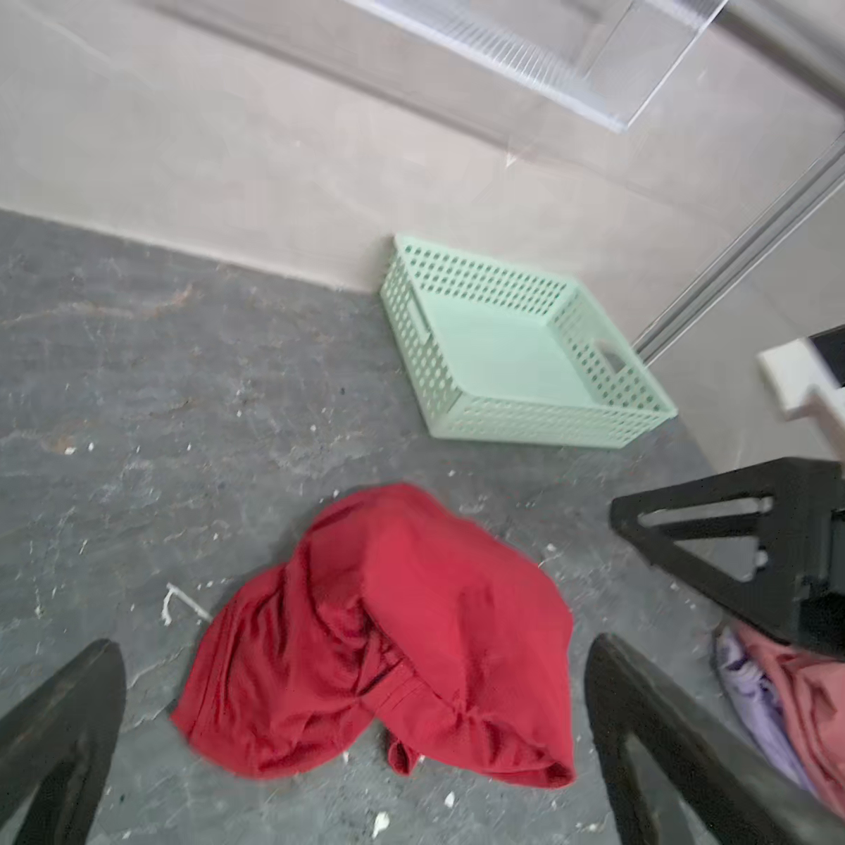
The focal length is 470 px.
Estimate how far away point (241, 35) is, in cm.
44.3
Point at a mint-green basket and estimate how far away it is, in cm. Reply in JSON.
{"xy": [524, 367], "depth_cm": 67.2}
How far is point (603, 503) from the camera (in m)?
0.560
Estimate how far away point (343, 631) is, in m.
0.316
